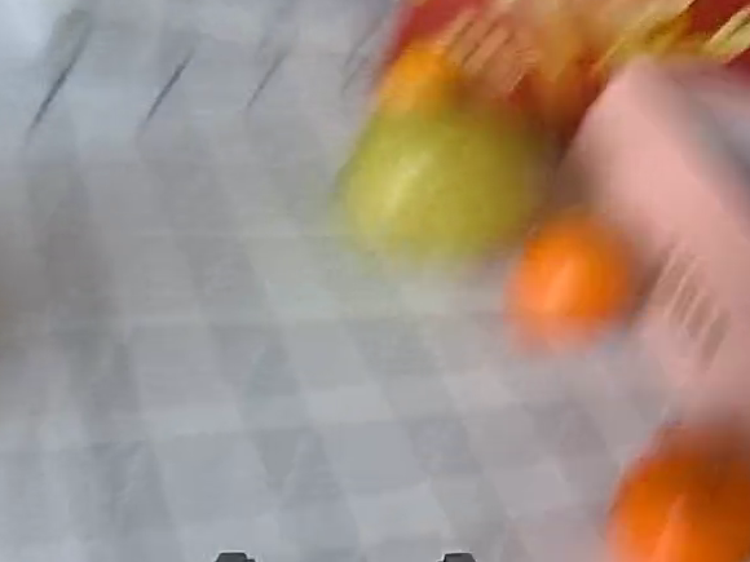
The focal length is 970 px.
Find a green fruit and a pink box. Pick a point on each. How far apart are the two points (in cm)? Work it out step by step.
Green fruit: at (455, 180), depth ≈ 30.8 cm
Pink box: at (671, 163), depth ≈ 34.3 cm
Difference across the image ≈ 8.8 cm
Depth difference = 34.3 - 30.8 = 3.5 cm
Total distance = sqrt(difference across the image^2 + depth difference^2) = sqrt(8.8^2 + 3.5^2) = 9.5 cm
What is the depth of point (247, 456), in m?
0.27
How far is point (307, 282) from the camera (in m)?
0.32
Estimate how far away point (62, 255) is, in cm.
29.8
